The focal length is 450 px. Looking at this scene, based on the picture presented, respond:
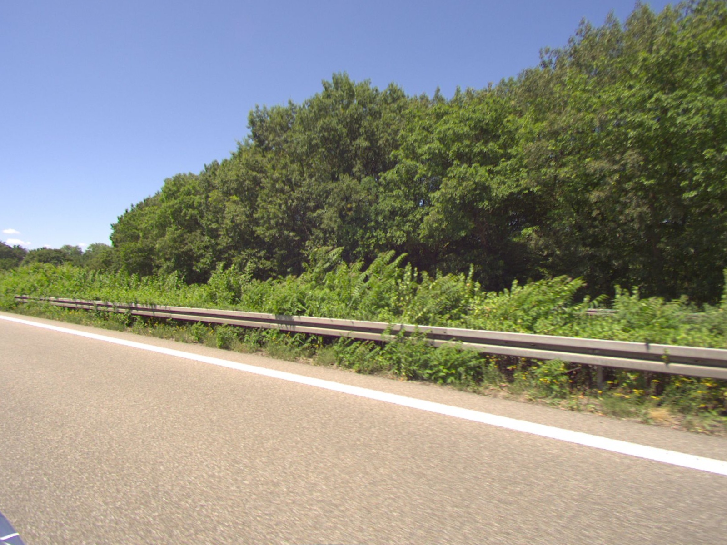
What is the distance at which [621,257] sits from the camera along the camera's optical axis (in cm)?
3073

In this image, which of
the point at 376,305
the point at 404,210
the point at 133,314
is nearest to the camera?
the point at 376,305

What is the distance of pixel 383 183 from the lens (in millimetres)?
34146

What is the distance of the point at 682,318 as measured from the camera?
5971 mm

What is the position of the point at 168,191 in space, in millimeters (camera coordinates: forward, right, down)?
(59745, -26415, -10659)

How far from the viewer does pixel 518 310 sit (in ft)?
22.2

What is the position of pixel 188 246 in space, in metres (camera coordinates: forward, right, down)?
(56.94, -22.49, -3.27)

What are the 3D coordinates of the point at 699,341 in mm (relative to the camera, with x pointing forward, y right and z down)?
(5205, 3647, 730)

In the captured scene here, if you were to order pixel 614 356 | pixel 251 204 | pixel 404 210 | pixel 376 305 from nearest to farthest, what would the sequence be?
pixel 614 356
pixel 376 305
pixel 404 210
pixel 251 204

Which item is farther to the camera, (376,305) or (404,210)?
(404,210)

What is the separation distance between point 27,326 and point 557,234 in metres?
26.9

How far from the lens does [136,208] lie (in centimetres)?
7731

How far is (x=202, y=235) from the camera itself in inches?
2493

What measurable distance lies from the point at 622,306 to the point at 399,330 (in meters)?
3.03

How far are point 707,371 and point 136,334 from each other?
1159 centimetres

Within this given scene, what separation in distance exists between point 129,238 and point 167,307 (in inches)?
2905

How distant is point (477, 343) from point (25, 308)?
65.7 feet

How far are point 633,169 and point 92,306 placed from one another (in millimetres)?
28376

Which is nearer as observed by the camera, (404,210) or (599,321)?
(599,321)

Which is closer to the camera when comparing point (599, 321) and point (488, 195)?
point (599, 321)

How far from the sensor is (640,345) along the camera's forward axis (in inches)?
208

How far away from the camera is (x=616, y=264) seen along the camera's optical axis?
32755 millimetres

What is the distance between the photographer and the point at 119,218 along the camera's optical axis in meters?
76.0
